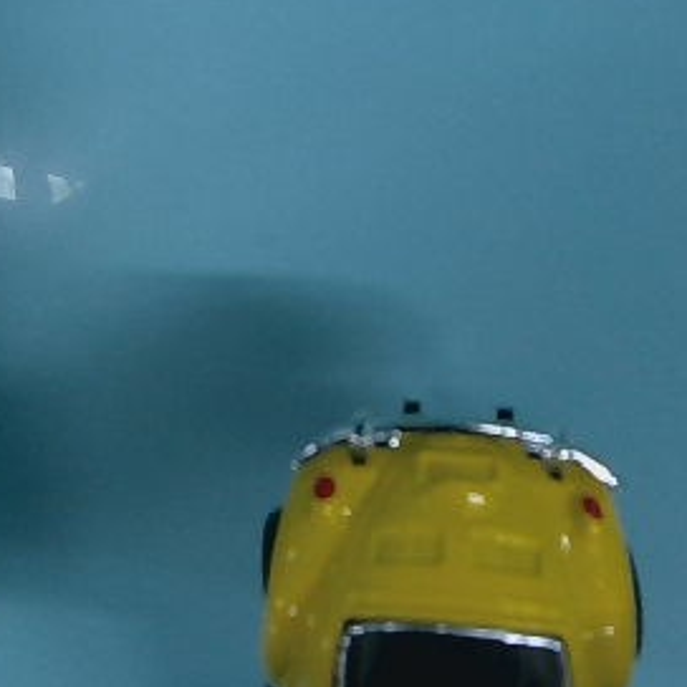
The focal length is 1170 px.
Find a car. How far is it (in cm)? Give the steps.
Pixel: (450, 587)
Edges: (266, 608), (640, 608)
Span in the image = 640 - 266 = 374 px
Actual span ≈ 4.2 cm
Distance = focal length × actual span / span in the image = 1170 × 4.2 / 374 = 13.1 cm
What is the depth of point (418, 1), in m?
0.199
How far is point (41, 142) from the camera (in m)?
0.214
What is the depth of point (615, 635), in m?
0.125
